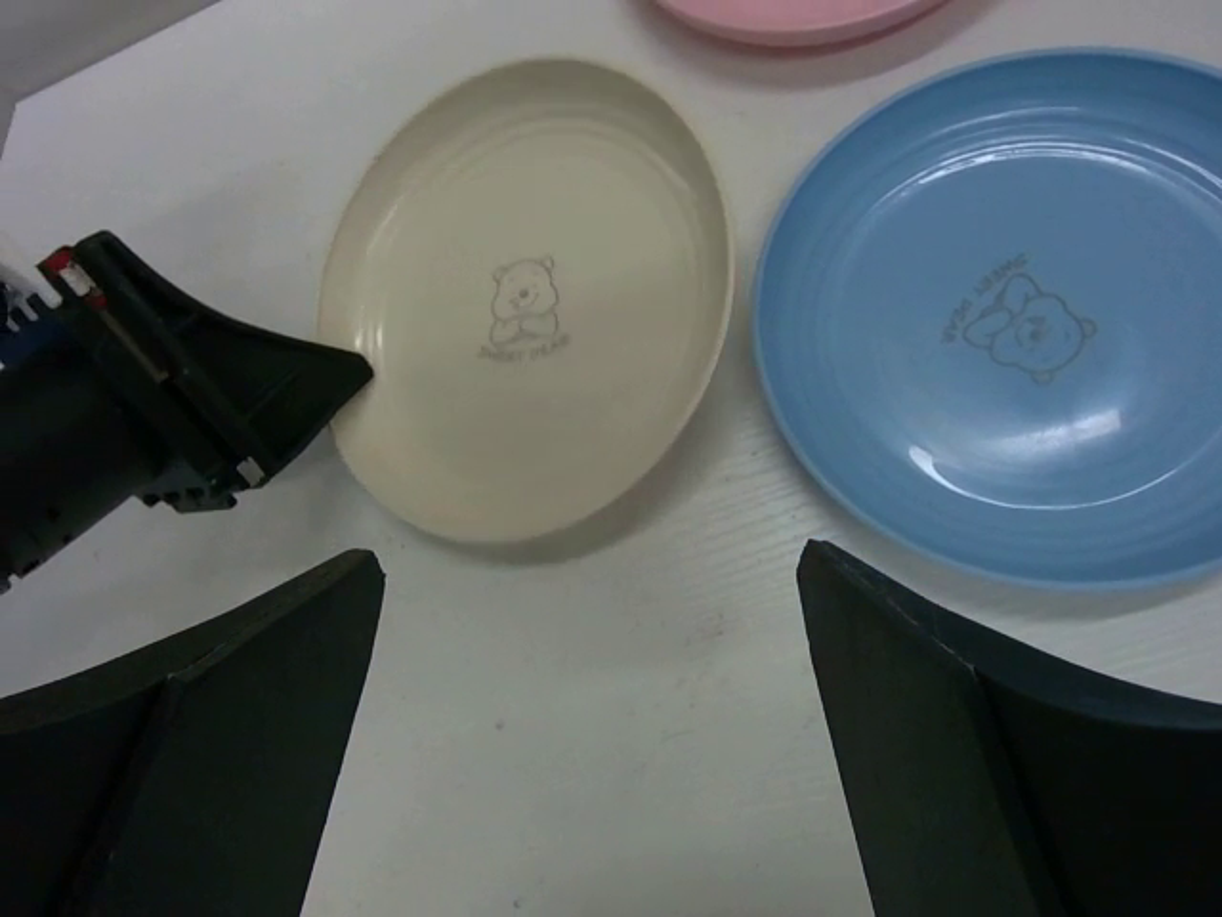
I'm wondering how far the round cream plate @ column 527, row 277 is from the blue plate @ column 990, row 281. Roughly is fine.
around 19 cm
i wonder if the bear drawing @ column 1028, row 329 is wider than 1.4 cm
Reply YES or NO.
YES
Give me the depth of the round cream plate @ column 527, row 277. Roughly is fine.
around 34 cm
